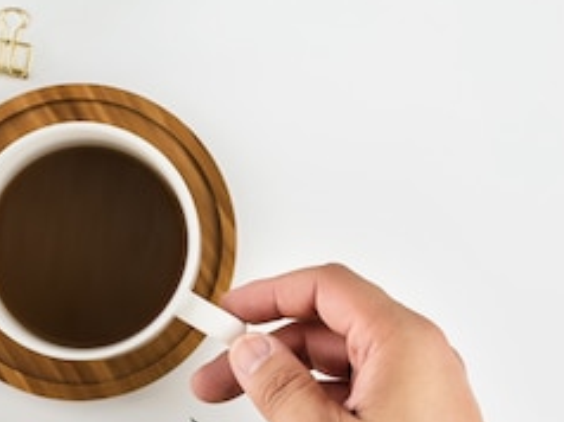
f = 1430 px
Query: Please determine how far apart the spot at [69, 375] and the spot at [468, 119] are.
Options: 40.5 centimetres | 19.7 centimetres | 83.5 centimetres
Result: 19.7 centimetres
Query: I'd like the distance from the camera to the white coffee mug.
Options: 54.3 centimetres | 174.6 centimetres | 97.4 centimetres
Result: 54.3 centimetres
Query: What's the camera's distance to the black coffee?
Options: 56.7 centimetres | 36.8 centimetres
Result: 56.7 centimetres
